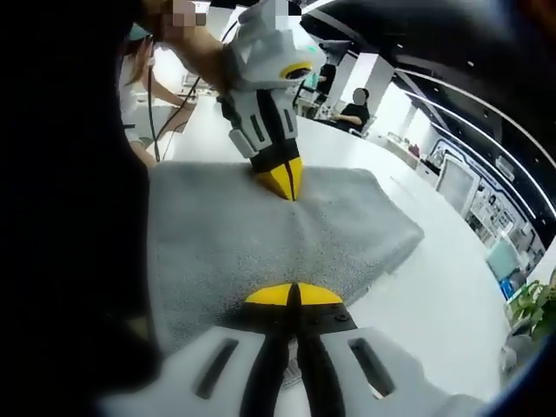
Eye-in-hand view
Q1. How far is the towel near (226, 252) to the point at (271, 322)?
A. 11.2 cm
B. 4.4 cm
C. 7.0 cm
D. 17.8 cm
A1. C

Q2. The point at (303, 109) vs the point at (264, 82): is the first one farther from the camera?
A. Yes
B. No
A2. A

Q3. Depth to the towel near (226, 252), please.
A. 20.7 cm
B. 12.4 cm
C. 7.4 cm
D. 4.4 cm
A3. B

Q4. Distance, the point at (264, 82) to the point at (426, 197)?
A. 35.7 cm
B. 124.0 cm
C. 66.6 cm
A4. C

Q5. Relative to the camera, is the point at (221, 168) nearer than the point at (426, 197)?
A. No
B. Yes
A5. B

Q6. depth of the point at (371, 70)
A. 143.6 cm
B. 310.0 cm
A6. B

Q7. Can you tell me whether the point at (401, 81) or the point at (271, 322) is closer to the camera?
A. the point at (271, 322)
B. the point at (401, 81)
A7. A

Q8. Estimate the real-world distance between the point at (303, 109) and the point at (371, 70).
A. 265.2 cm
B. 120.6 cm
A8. A

